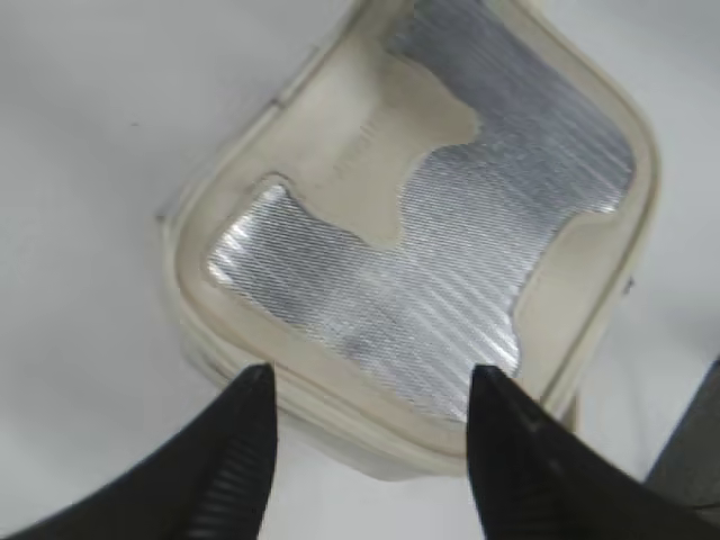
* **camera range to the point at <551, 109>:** 0.228 m.
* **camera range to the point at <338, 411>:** 0.183 m.
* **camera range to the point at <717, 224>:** 0.390 m.
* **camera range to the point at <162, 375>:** 0.316 m.
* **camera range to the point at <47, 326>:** 0.316 m.
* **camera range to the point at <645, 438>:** 0.341 m.
